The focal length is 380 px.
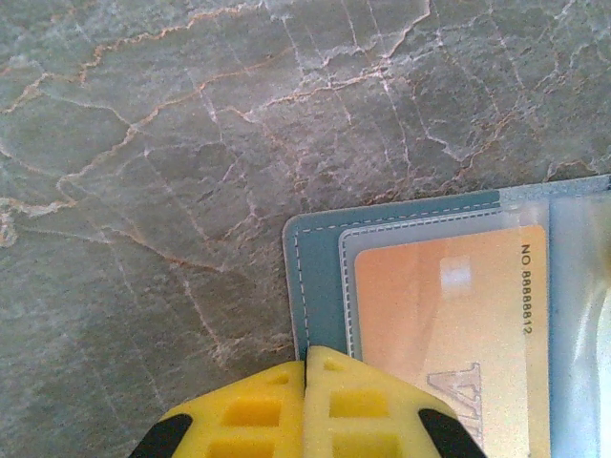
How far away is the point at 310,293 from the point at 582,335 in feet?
0.284

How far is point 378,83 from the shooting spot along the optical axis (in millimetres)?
92

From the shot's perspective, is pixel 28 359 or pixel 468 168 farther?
pixel 468 168

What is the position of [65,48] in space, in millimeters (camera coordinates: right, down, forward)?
(-47, -36, 74)

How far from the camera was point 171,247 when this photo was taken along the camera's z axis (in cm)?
8.4

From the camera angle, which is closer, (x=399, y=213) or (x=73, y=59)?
(x=73, y=59)

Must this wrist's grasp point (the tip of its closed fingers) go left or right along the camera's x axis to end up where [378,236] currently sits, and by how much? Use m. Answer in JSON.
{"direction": "right", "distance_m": 0.018}

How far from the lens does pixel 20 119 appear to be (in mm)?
74

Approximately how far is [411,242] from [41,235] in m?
0.085

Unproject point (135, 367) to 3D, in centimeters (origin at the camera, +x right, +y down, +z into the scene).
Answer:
(-3.8, 3.2, 8.5)

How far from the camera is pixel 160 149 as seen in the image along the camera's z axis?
81 mm

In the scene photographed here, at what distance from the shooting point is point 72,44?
0.074 metres

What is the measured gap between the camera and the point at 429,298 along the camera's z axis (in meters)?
0.099

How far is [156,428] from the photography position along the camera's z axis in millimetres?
61

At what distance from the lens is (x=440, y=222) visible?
0.323 ft

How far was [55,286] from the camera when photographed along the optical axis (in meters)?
0.079

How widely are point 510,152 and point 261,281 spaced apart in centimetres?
7.7

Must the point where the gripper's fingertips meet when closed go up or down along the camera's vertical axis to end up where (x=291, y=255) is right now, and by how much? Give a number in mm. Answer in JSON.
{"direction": "up", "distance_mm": 29}

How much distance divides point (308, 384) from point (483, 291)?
0.191 ft

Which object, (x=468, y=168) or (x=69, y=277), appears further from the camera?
(x=468, y=168)

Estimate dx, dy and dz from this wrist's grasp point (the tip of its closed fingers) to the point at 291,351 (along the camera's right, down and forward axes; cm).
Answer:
(-0.4, -0.4, 0.1)

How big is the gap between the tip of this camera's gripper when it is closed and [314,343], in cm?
0.7

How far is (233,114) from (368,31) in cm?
3.8

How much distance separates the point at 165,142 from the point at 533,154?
0.098 meters

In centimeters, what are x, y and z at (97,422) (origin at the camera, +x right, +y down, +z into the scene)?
(-4.6, 4.4, 8.5)
